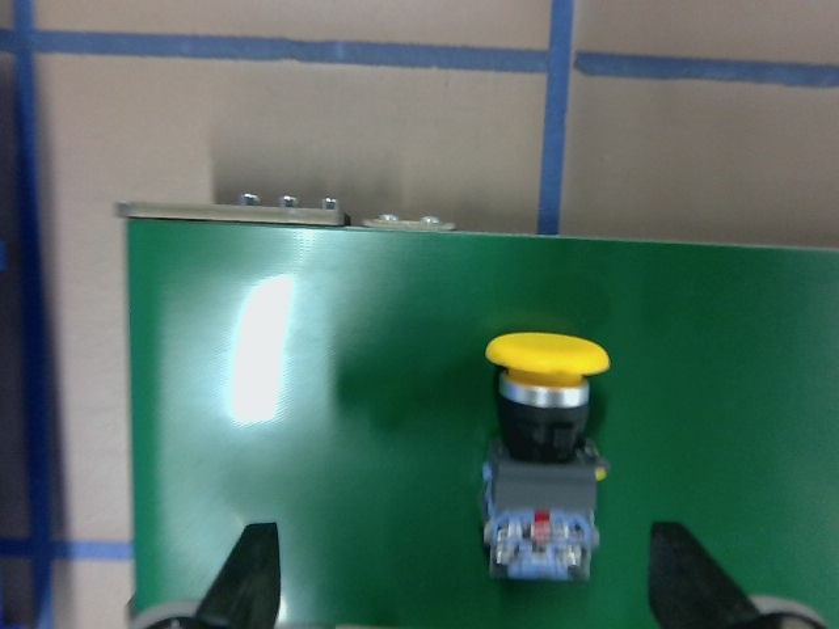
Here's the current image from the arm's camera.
Wrist-cam up/down from the gripper axis toward the yellow button: up
forward reach from fingertips to the yellow button: 5.3 cm
